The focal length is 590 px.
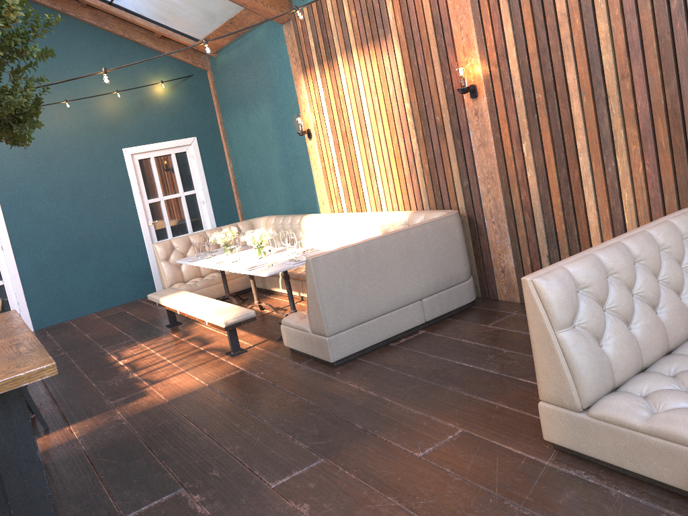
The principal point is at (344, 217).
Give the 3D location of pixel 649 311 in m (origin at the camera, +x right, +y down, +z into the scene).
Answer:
(1.49, 0.46, 2.91)

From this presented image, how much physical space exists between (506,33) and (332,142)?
2754 mm

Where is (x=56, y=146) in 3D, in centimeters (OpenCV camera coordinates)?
(-396, -99, 820)

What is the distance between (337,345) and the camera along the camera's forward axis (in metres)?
4.45

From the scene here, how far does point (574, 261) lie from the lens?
2.84 meters

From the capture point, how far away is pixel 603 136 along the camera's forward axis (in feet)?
13.5

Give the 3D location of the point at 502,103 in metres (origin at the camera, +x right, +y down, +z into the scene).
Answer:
(1.27, -0.92, 4.77)

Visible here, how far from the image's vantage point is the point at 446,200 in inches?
219

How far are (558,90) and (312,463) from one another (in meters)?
3.06

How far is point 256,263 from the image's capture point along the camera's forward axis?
5758 mm

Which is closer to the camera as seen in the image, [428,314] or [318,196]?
[428,314]

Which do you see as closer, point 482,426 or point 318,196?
point 482,426

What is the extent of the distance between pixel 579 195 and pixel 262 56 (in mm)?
4949

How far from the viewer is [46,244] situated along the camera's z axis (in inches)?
320

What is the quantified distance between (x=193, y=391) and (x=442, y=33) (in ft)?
11.8

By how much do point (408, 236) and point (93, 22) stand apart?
6.14 metres

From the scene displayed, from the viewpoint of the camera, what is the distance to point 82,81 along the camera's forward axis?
27.5 feet

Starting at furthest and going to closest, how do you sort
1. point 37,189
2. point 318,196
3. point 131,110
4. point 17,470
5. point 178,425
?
point 131,110
point 37,189
point 318,196
point 178,425
point 17,470

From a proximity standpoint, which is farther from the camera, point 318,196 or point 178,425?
point 318,196

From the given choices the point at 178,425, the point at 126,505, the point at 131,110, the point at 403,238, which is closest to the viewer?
the point at 126,505

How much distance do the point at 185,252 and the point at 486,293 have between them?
418cm

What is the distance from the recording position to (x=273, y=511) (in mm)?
2788

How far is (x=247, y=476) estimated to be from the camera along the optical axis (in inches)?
124
